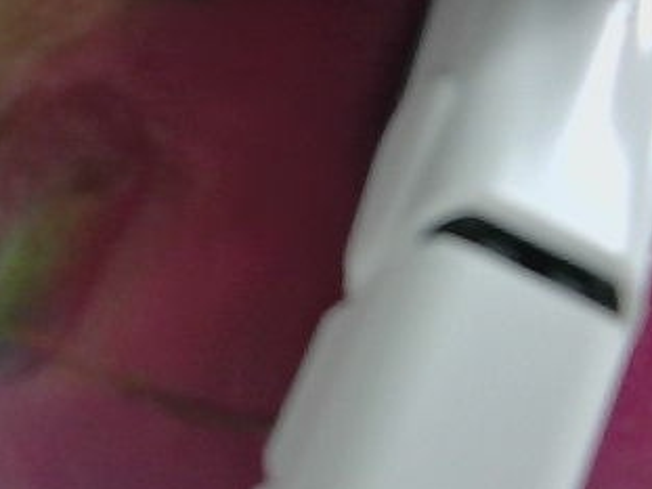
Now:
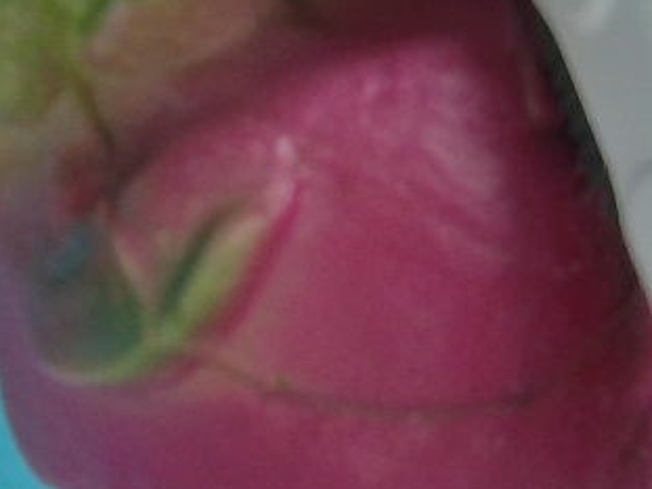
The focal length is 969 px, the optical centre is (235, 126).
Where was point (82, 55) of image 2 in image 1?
moved
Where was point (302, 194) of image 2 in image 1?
moved
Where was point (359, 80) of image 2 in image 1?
moved
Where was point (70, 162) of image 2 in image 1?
moved
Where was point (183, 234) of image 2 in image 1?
moved
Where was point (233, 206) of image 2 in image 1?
moved
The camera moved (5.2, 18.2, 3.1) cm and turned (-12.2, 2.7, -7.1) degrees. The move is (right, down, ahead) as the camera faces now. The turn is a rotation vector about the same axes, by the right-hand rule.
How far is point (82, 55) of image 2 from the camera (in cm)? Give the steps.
Match in image 1: it moved, so can't triangulate
Estimated depth ≈ 9.6 cm
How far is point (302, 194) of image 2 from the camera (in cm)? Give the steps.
Match in image 1: it moved, so can't triangulate
Estimated depth ≈ 8.8 cm
